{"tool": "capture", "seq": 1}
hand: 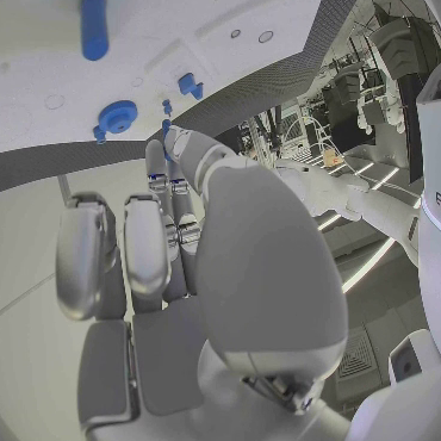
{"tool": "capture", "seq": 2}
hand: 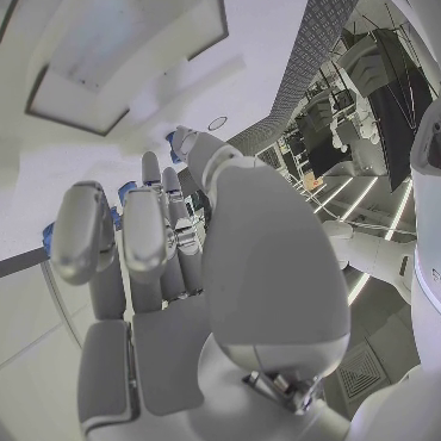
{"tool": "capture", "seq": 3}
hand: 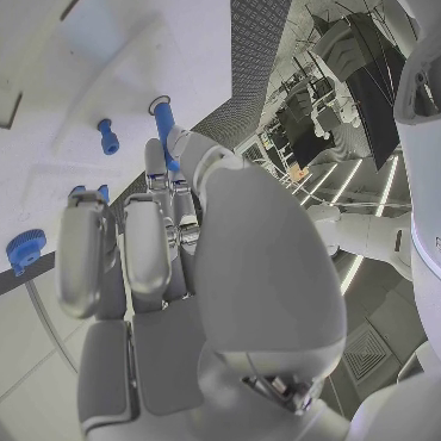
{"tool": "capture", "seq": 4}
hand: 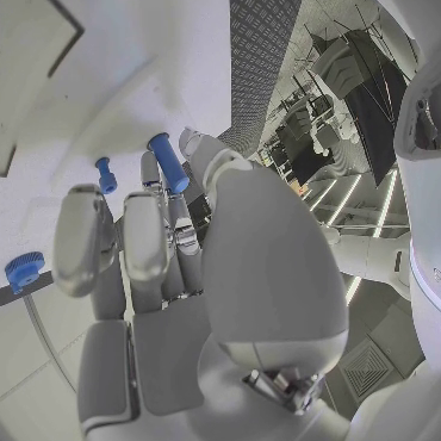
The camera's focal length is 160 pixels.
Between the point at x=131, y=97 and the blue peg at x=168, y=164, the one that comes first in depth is the point at x=131, y=97.
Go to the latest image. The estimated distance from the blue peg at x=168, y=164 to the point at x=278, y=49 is 14.5 cm.
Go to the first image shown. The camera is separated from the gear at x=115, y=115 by 17.7 cm.
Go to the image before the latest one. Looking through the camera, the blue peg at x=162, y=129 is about 12.0 cm away.
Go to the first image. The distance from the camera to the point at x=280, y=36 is 15.9 cm.
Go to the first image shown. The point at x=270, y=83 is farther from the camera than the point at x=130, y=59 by 21.9 cm.
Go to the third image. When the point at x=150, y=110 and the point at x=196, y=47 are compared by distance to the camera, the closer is the point at x=196, y=47.
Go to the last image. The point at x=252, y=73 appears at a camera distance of 13.8 cm.
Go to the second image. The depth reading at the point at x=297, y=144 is 301.3 cm.
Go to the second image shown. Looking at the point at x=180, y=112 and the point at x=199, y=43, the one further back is the point at x=180, y=112.
